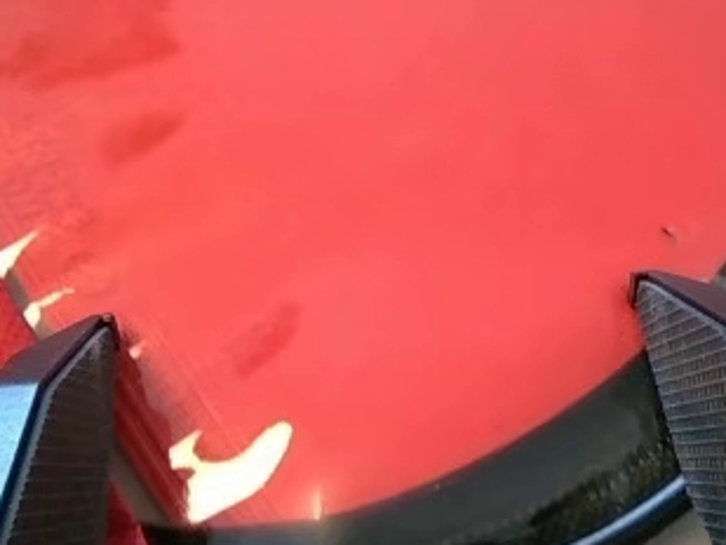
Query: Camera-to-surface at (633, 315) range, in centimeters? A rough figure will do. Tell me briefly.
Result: Maybe 12 cm.
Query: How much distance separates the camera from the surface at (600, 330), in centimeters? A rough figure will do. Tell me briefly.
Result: 12 cm or so.
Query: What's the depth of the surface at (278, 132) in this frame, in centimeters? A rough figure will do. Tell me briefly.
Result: Around 14 cm.
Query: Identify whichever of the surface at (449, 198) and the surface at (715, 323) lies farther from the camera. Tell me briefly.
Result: The farther one is the surface at (449, 198).
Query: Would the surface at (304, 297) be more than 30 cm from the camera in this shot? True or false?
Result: False
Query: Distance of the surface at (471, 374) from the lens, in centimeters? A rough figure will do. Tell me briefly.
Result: Somewhere near 13 cm.
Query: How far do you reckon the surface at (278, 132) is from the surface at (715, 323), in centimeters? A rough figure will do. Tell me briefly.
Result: Approximately 7 cm.
